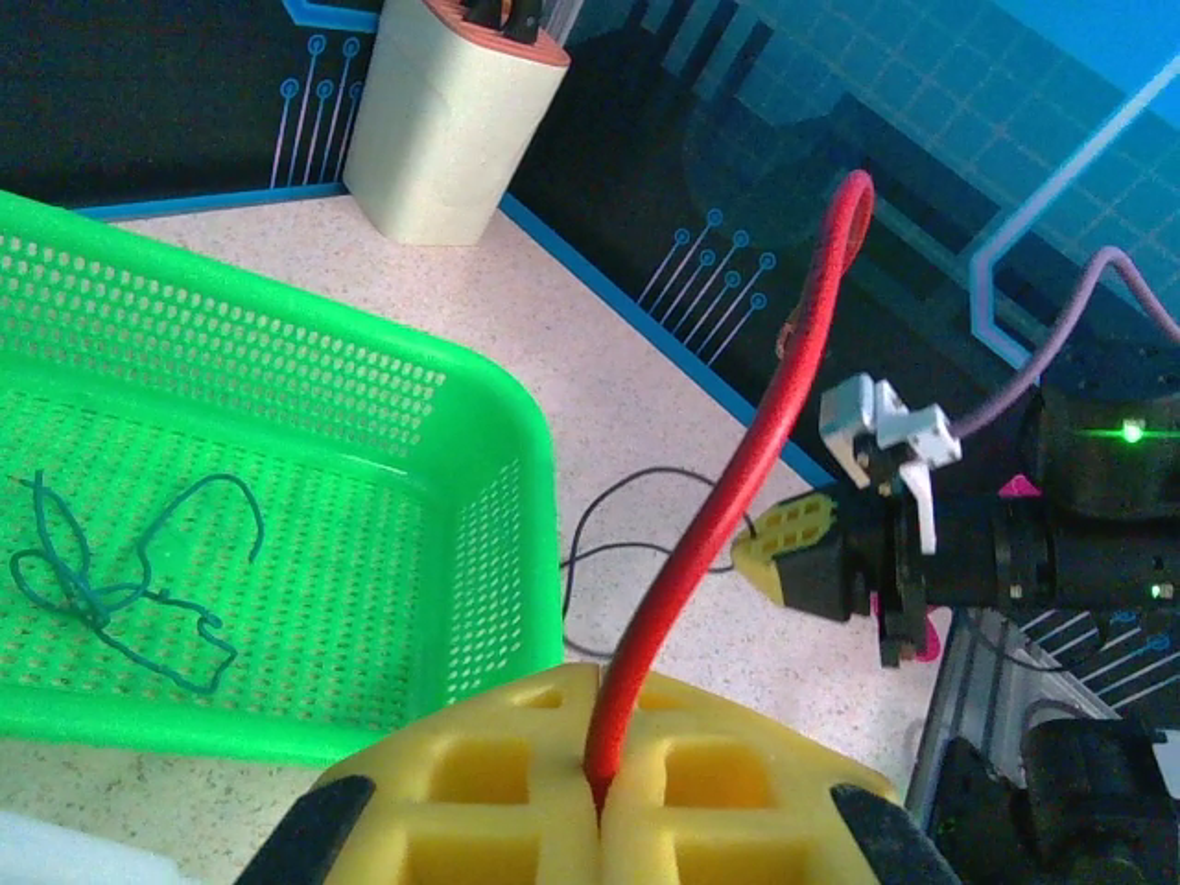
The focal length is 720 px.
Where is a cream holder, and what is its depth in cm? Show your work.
Position in the image: (443, 129)
Opposite edges: (363, 99), (523, 155)
Size in the image = √((523 - 363)² + (155 - 99)²) = 170 px
Real size ≈ 15.0 cm
Distance = focal length × real size / size in the image = 720 × 15.0 / 170 = 63.5 cm
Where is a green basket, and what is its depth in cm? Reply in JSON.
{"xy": [498, 423], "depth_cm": 45.3}
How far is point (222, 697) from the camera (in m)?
0.344
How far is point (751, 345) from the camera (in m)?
0.786
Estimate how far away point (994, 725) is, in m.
0.619
